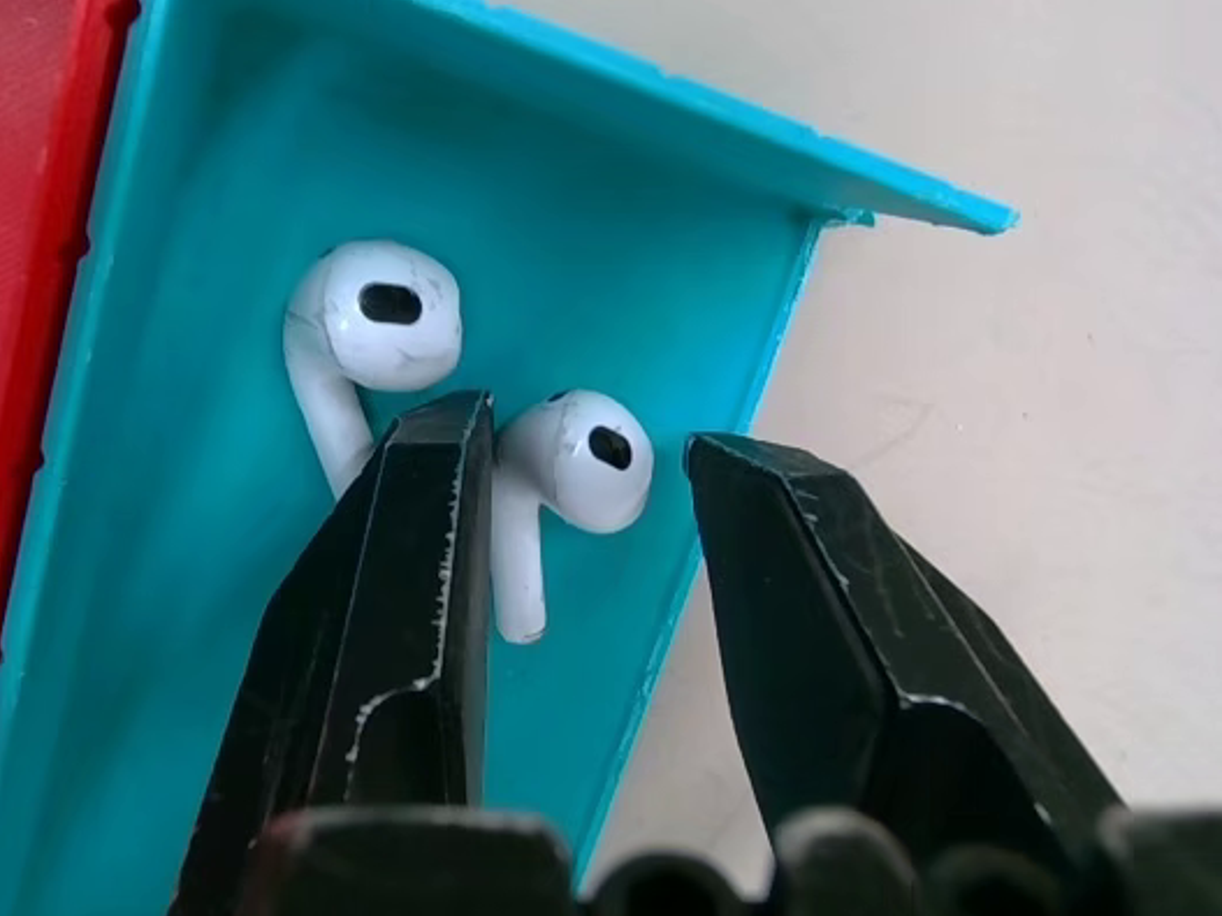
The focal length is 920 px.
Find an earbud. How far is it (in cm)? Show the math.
Location: (372, 321)
Opposite edges: (301, 409), (435, 260)
Apparent size = √((435 − 301)² + (409 − 260)²) = 200 px
Real size ≈ 2.0 cm
Distance = focal length × real size / apparent size = 920 × 2.0 / 200 = 9.2 cm
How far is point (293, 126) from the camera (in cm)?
9.1
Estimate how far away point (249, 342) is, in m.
0.096
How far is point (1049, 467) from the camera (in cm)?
13.4
